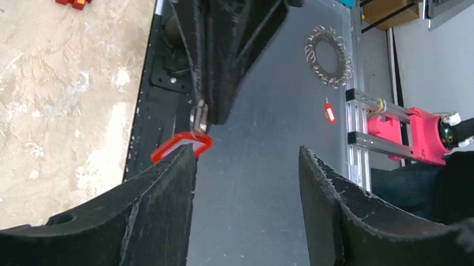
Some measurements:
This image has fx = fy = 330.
Operator: left or right to line up w/ the red key tag @ x=204, y=140?
Robot: left
Operator: Forward gap along the gripper's pointing direction between gripper tips and the red key tag @ x=204, y=140? Give it in centimeters. Leave out the unit.
Robot: 2.3
